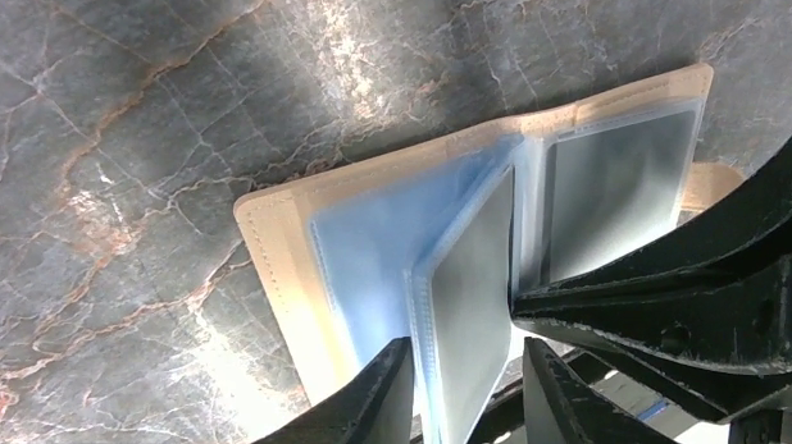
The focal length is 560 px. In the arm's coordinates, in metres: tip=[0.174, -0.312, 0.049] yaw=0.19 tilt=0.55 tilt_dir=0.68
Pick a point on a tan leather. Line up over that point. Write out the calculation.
Tan leather: pixel (276, 210)
Going straight down, the gripper lands at: (452, 330)
Gap right in the picture: about -0.035 m
Gap up in the picture: about 0.033 m
Picture right, in the arm's axes = (cos(yaw), sin(yaw)) = (cos(0.19), sin(0.19)) = (0.982, 0.189)
Picture up, in the arm's axes = (-sin(yaw), cos(yaw)) = (-0.189, 0.982)
Move = gap right * picture right + gap up * picture up = -0.035 * (0.982, 0.189) + 0.033 * (-0.189, 0.982) = (-0.041, 0.026) m
New position = tip + move = (0.174, -0.312) + (-0.041, 0.026) = (0.133, -0.286) m
Distance to move = sqrt((-0.041)^2 + 0.026^2) = 0.049 m
Already lined up (within 0.02 m)? 0.049 >= 0.02, so no
